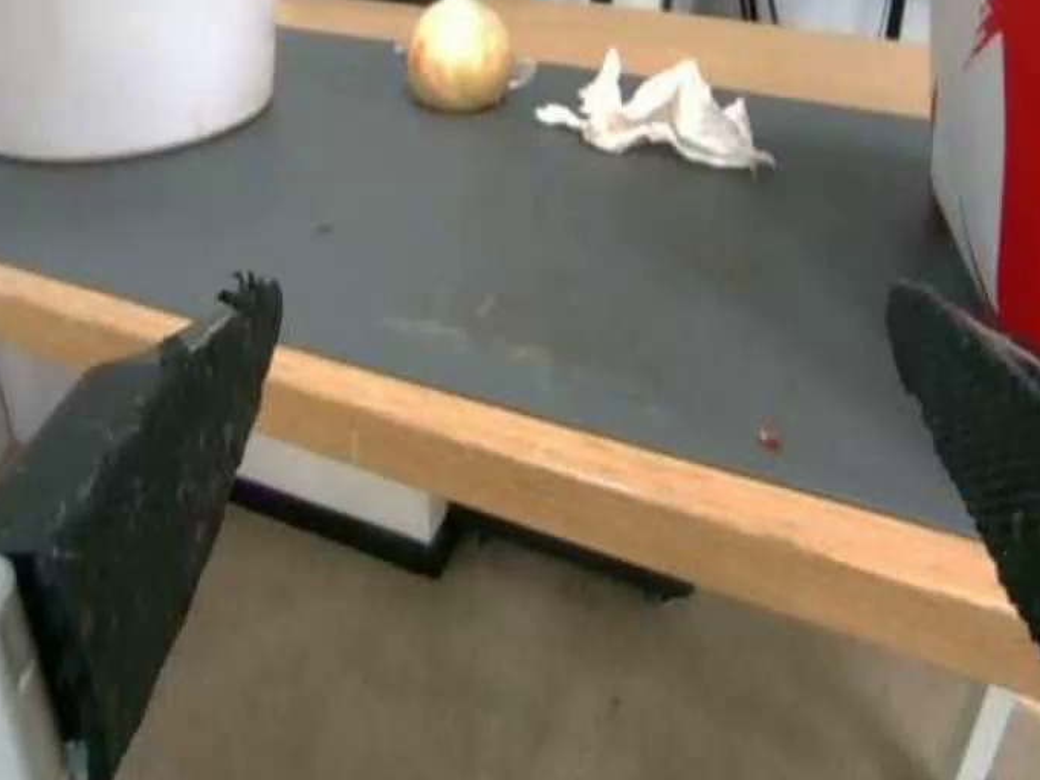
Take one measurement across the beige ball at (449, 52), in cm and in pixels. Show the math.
Physical size ≈ 7.6 cm
Endpoints: (406, 52), (513, 52)
Apparent size = 513 − 406 = 107 px
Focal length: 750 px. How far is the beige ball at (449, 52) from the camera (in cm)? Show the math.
Depth = focal length × physical size ÷ apparent size = 750 × 7.6 ÷ 107 = 53.3 cm
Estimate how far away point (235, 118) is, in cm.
48.3
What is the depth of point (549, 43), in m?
0.717
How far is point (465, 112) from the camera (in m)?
0.532
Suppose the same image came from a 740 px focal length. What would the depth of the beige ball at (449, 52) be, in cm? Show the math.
Depth = focal length × physical size ÷ apparent size = 740 × 7.6 ÷ 107 = 52.6 cm
